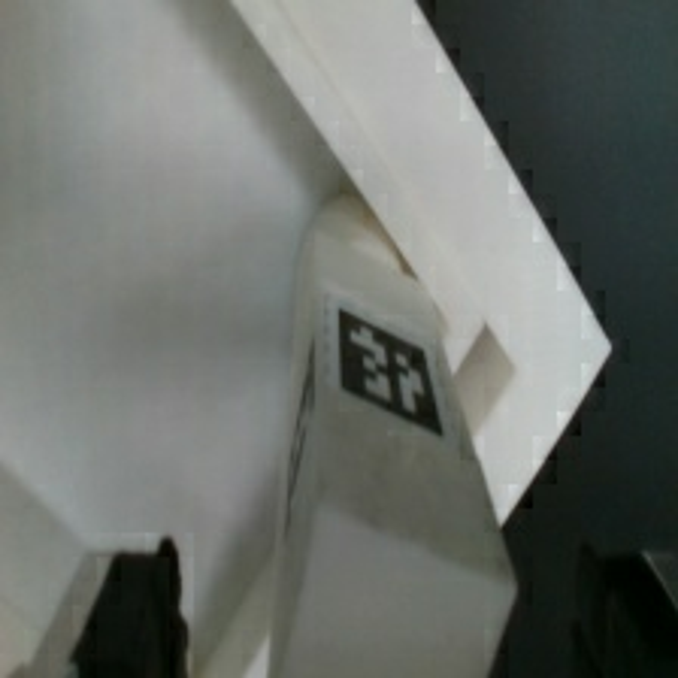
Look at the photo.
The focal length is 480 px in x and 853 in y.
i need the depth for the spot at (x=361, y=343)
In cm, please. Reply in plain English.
The depth of the spot at (x=361, y=343) is 9.8 centimeters.
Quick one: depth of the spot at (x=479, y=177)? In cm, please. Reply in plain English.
The camera is separated from the spot at (x=479, y=177) by 12.4 centimeters.
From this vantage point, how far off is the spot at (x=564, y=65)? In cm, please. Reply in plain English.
The estimated depth of the spot at (x=564, y=65) from the camera is 14.7 centimeters.
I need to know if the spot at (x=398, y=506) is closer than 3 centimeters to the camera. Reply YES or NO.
NO.
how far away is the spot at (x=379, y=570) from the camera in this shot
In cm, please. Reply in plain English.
The camera sees the spot at (x=379, y=570) at a depth of 6.9 centimeters.
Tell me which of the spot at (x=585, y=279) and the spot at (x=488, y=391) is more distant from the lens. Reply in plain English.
Between the spot at (x=585, y=279) and the spot at (x=488, y=391), the more distant from the lens is the spot at (x=585, y=279).
